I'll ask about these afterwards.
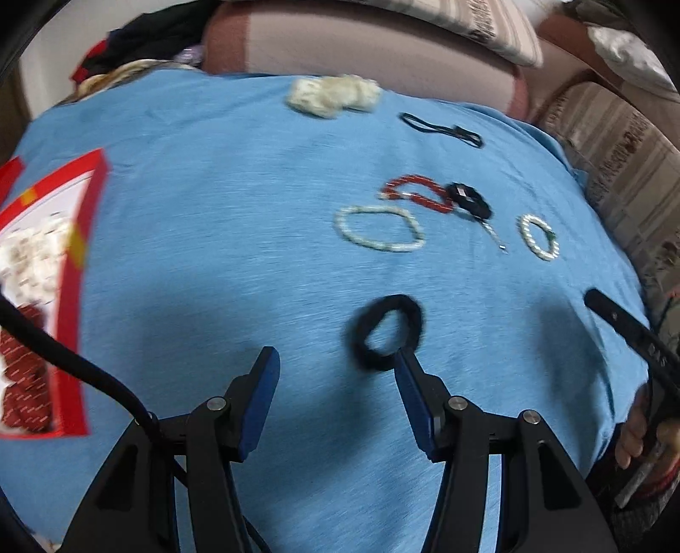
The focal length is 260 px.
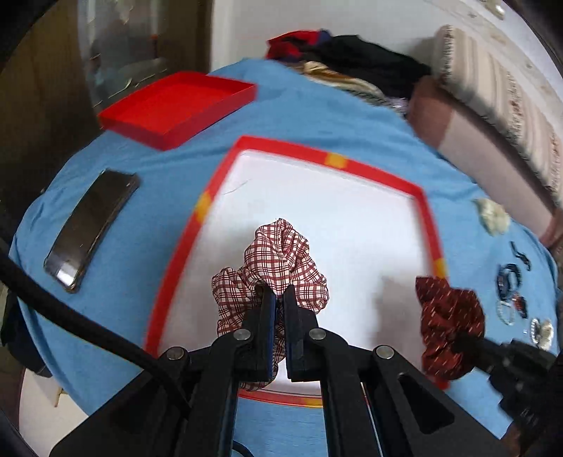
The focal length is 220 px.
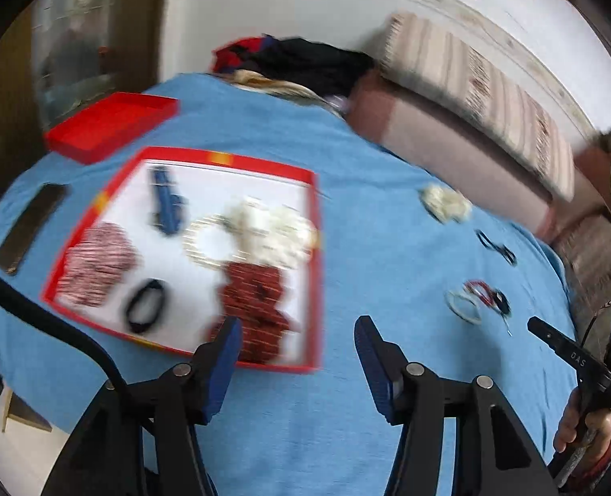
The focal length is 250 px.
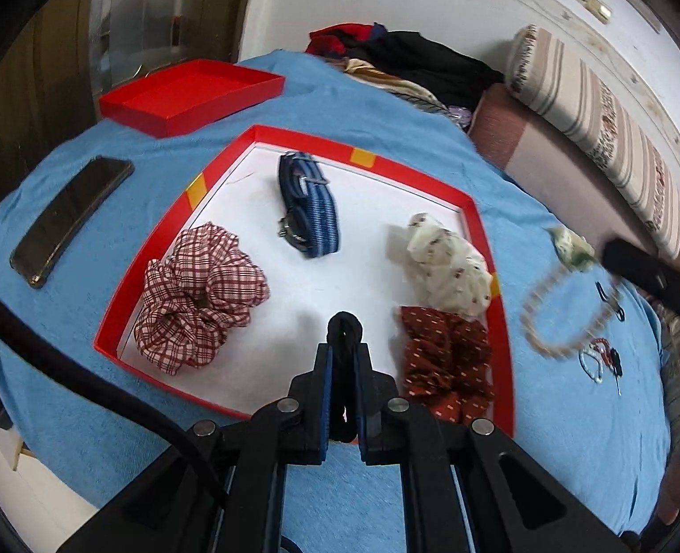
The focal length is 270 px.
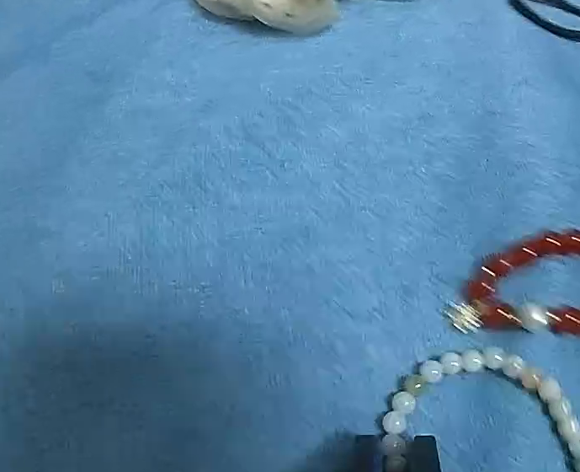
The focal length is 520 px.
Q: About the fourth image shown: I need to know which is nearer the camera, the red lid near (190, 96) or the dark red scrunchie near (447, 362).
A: That's the dark red scrunchie.
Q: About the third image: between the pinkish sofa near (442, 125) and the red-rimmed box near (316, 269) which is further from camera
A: The pinkish sofa, I'd say.
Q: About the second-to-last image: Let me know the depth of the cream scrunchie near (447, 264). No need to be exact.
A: Its depth is about 17 cm.
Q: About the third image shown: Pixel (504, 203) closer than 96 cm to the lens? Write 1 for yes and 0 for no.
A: 1
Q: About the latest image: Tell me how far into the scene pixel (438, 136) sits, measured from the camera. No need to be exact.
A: Roughly 17 cm.
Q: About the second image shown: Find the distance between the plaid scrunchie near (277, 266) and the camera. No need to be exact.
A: About 13 cm.
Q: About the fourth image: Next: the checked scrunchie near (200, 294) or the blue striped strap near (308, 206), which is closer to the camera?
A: the checked scrunchie
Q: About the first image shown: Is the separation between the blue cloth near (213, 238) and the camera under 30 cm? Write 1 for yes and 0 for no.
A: 1
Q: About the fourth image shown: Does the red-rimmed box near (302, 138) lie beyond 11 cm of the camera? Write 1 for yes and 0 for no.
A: 1
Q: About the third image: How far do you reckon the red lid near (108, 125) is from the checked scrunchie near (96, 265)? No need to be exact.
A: About 40 cm.
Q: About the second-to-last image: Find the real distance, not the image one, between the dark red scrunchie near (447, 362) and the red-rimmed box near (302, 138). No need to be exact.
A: Around 25 cm, point to point.
